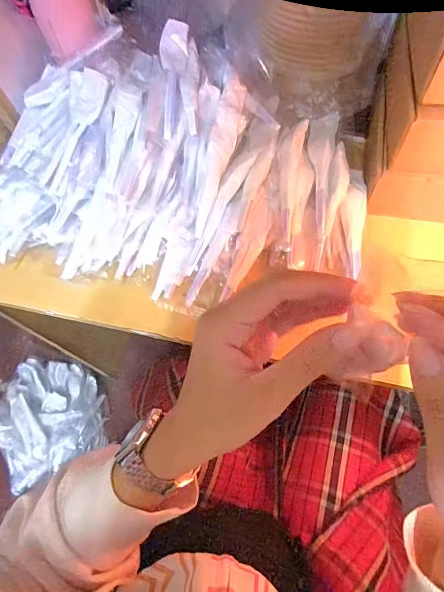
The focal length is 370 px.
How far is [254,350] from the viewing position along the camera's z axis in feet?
0.614

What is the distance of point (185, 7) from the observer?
0.459 meters

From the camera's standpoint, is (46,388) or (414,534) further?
(46,388)

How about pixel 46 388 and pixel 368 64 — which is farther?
pixel 46 388

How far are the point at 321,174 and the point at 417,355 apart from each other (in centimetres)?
34.3

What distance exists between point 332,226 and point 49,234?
35.5 centimetres

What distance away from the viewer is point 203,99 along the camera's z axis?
0.435 metres

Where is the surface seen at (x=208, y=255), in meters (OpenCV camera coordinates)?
(-0.015, -0.048, 0.433)

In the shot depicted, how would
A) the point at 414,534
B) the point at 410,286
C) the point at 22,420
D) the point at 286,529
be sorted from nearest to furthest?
the point at 414,534
the point at 286,529
the point at 410,286
the point at 22,420

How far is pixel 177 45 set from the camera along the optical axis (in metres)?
0.450

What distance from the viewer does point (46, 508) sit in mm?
263

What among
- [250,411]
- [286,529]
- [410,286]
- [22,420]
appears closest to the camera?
[250,411]

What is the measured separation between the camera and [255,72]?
1.597 ft

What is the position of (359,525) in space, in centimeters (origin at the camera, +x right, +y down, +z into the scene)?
(15.0, 25.2, 40.1)

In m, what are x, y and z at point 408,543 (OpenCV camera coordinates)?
(0.126, 0.167, 0.246)

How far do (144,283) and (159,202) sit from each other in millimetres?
102

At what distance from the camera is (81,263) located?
1.476ft

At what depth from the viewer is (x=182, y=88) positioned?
0.441 meters

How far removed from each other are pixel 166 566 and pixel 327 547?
20.9 cm

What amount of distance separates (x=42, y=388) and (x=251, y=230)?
30.75 inches

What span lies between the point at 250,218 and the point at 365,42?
25.2cm

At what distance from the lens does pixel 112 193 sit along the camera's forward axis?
1.379 feet

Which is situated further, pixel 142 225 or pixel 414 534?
pixel 142 225
